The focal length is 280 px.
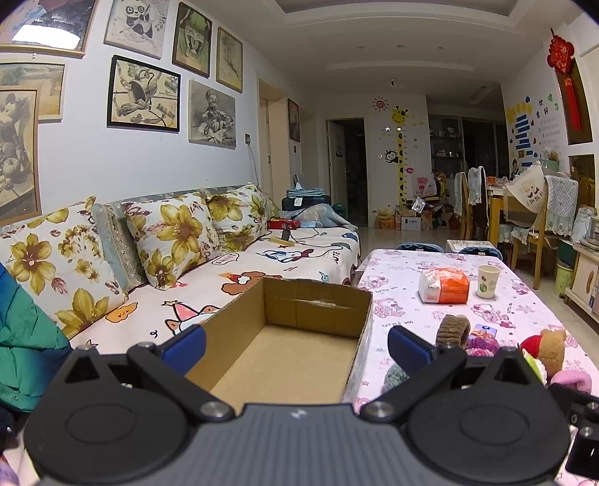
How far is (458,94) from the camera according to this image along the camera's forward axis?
2.831m

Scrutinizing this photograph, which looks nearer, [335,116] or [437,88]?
[437,88]

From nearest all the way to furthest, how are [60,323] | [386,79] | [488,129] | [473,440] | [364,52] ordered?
[473,440], [60,323], [364,52], [386,79], [488,129]

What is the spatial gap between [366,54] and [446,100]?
1.863 metres

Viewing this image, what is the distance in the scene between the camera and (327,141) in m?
3.732

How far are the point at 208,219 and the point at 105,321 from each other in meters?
0.665

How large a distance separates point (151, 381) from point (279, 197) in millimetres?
2874

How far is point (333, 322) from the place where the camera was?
1.408ft

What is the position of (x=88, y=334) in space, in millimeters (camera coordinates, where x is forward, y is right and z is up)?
(539, -518, -175)

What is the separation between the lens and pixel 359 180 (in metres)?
4.276

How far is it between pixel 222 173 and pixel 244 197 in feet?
1.105

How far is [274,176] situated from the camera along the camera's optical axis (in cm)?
280.2

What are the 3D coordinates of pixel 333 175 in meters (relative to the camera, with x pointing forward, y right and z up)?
(4.040, 0.533, 1.315)

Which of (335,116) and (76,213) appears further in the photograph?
(335,116)

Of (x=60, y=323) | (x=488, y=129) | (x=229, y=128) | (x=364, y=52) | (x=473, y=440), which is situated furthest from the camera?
(x=488, y=129)

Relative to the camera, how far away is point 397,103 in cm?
323.4

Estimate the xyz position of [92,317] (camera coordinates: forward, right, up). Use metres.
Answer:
(0.589, -0.541, -0.141)

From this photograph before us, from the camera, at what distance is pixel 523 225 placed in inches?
58.52

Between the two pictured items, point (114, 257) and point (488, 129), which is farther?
point (488, 129)

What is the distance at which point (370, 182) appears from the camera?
371.1cm

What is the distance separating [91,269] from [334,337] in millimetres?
663

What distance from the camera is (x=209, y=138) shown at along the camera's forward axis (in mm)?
1493

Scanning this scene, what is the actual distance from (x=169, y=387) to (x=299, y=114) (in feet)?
11.527
